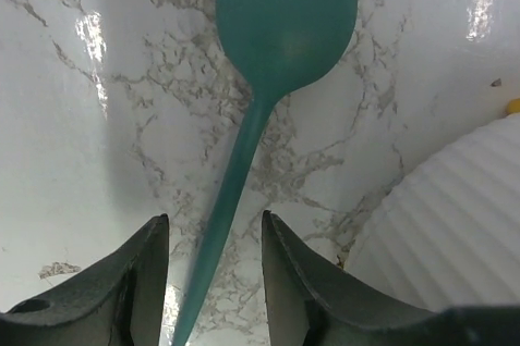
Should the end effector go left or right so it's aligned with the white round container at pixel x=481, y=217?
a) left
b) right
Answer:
b
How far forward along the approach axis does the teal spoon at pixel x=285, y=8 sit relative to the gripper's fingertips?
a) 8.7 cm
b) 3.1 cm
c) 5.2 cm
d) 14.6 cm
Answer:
b
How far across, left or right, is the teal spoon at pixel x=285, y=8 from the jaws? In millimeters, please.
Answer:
20 mm to the right.
